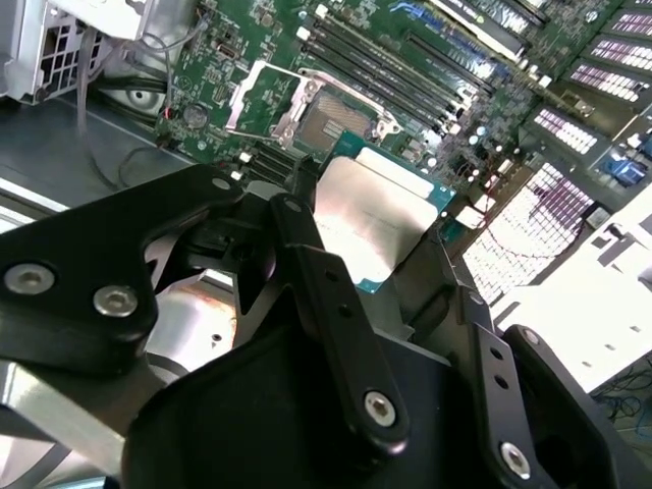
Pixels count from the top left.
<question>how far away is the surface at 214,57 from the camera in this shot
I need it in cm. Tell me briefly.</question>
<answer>33.1 cm from the camera.</answer>
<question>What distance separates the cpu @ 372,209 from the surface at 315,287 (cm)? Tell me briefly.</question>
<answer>Estimated: 7.1 cm.</answer>
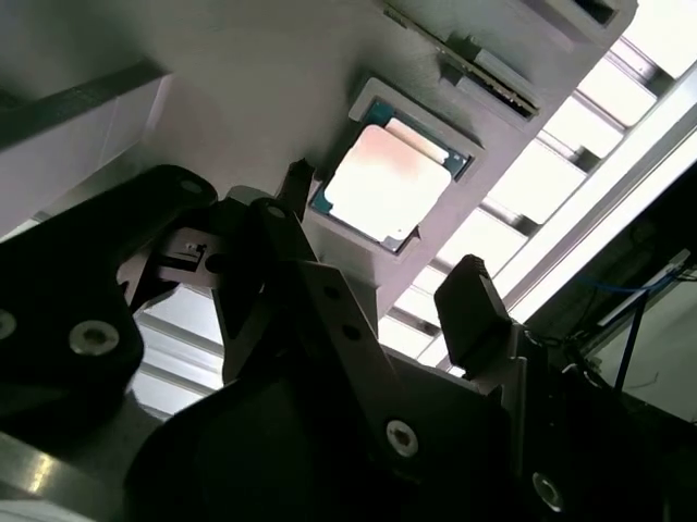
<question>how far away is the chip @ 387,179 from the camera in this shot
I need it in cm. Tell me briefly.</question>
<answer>17.8 cm from the camera.</answer>
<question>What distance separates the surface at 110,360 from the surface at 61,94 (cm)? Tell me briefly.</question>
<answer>Estimated: 10.0 cm.</answer>
